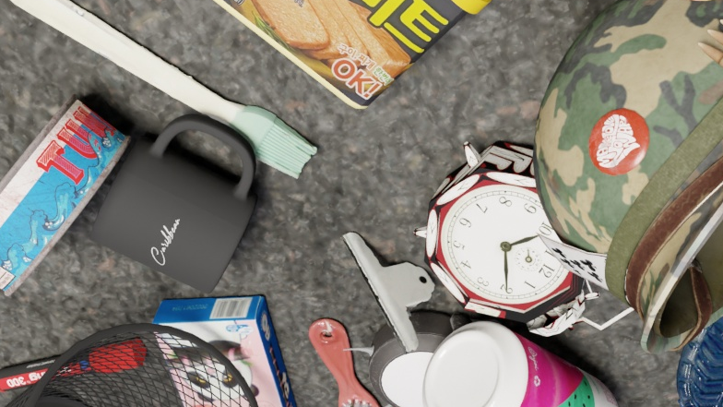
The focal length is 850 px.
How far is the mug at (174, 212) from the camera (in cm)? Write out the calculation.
Endpoints: (220, 122), (148, 266)
Physical span: about 10.9 cm
Span in the image = sqrt((220 - 148)^2 + (266 - 122)^2) = 161 px
Distance from the camera = focal length * physical span / span in the image = 850 * 10.9 / 161 = 57.5 cm
